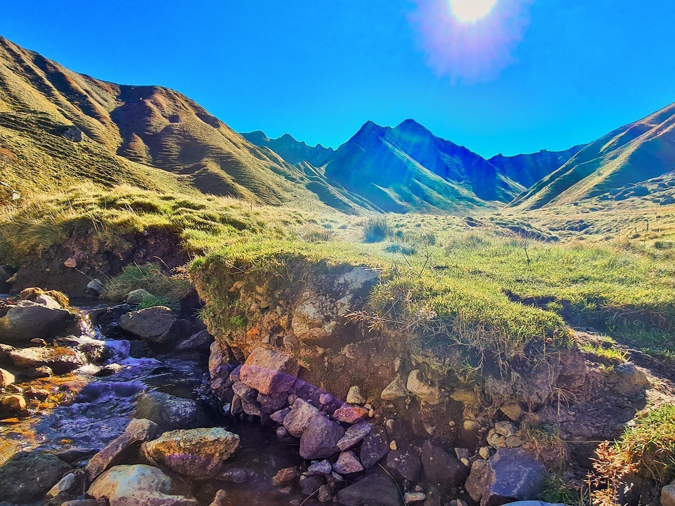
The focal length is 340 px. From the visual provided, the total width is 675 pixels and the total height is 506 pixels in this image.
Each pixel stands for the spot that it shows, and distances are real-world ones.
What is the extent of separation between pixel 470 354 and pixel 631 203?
6216 cm

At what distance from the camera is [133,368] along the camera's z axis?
24.3 feet

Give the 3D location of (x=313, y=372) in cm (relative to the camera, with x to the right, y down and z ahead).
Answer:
(-37, 191, 545)

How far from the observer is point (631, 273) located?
8049 millimetres

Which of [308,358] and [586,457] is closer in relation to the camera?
[586,457]

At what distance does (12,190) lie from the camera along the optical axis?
30.8 m

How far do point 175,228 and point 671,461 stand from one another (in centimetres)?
1307

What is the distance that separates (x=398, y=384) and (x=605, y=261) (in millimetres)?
8172

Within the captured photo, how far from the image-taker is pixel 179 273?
9.20 m

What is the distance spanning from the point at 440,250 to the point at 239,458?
8.54m

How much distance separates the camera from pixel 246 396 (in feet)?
18.4

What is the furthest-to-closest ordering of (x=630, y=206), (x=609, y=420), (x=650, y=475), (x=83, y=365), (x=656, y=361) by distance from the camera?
(x=630, y=206) → (x=83, y=365) → (x=656, y=361) → (x=609, y=420) → (x=650, y=475)

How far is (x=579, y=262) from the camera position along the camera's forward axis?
31.1 ft

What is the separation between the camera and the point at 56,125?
182ft

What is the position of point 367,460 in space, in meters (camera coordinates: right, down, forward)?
(0.39, 2.60, 4.27)

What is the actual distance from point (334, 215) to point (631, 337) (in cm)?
2374

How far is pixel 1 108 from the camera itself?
5590 cm

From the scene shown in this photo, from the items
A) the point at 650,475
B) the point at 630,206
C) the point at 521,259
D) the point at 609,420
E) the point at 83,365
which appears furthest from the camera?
the point at 630,206

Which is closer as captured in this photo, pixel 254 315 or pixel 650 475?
pixel 650 475

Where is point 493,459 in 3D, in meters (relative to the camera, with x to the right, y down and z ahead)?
(1.72, 2.27, 3.72)

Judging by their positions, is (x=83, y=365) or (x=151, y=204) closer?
(x=83, y=365)

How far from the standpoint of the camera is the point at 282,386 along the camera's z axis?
546 centimetres

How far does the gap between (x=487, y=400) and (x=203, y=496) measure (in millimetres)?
3532
